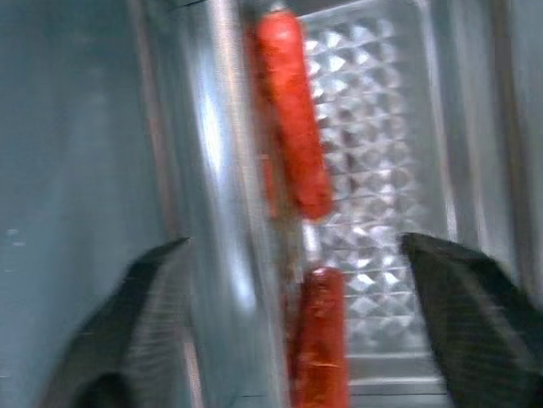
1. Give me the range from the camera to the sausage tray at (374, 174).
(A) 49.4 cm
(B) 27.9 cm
(B) 27.9 cm
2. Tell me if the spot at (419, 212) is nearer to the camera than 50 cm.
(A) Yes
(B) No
(A) Yes
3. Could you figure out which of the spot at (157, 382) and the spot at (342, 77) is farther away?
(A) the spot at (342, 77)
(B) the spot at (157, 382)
(A) the spot at (342, 77)
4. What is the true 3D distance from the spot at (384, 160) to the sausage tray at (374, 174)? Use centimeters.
1.2 cm.
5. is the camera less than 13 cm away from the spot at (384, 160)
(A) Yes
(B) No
(B) No
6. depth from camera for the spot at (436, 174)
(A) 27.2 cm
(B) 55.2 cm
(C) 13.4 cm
(A) 27.2 cm
